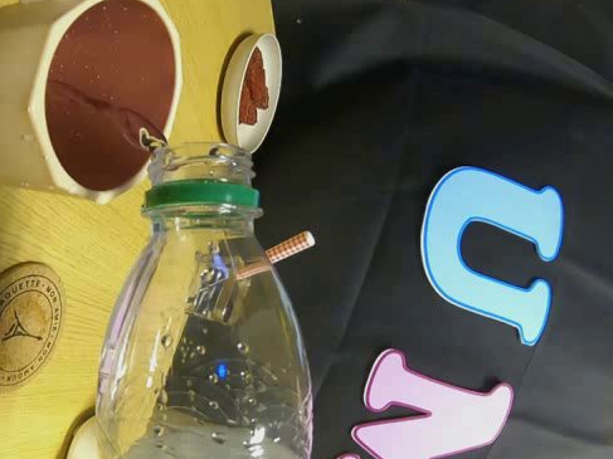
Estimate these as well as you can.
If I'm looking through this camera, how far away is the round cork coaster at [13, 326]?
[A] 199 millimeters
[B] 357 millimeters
[A]
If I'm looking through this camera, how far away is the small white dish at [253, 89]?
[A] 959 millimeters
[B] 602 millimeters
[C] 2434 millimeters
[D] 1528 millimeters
[B]
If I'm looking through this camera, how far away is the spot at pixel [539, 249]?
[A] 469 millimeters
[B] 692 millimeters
[B]
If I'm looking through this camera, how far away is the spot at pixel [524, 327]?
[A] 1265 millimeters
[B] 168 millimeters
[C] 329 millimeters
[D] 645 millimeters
[D]
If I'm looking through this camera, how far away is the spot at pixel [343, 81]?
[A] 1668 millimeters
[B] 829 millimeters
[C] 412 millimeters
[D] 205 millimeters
[B]
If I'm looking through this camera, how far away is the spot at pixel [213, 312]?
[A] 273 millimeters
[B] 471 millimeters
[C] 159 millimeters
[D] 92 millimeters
[D]
